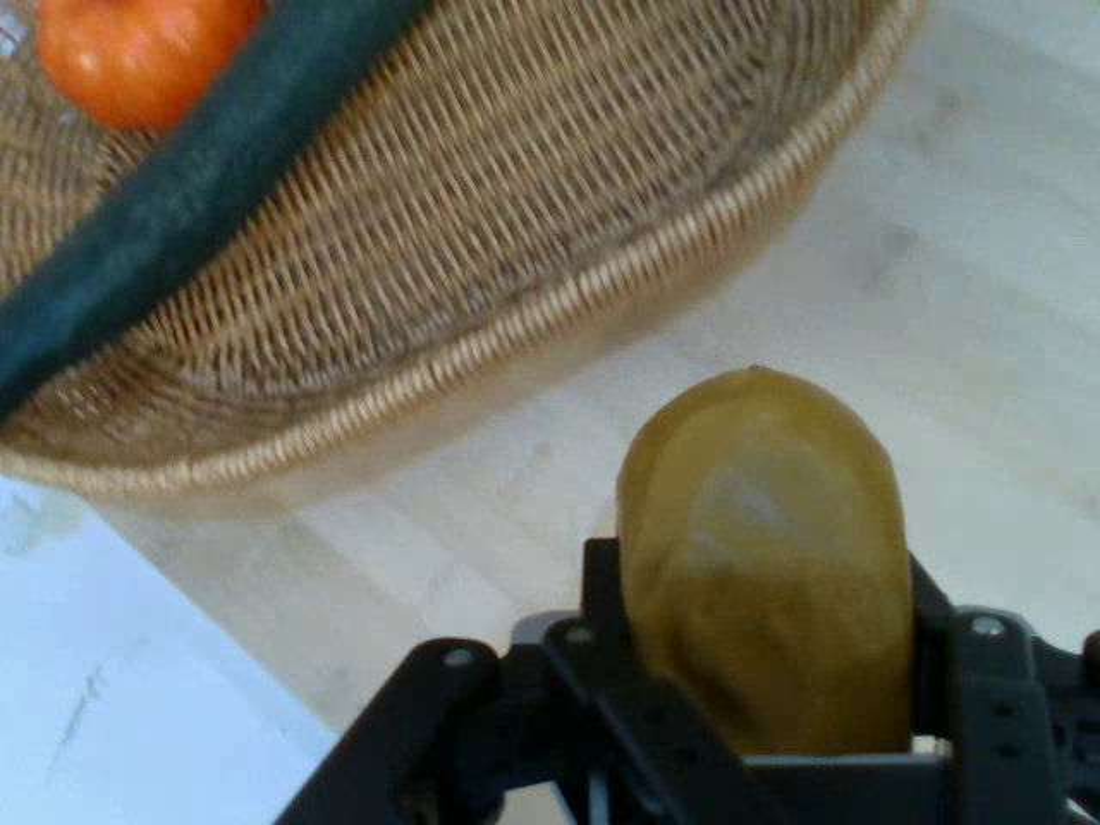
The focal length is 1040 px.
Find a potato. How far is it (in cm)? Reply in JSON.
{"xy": [765, 549], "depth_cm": 14.6}
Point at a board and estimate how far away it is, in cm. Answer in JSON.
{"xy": [963, 258], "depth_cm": 31.6}
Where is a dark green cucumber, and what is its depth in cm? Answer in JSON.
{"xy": [189, 188], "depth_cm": 31.3}
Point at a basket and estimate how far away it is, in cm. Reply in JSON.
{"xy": [514, 327], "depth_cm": 26.5}
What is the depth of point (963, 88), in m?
0.331
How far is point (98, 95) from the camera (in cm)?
36.1
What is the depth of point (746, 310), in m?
0.327
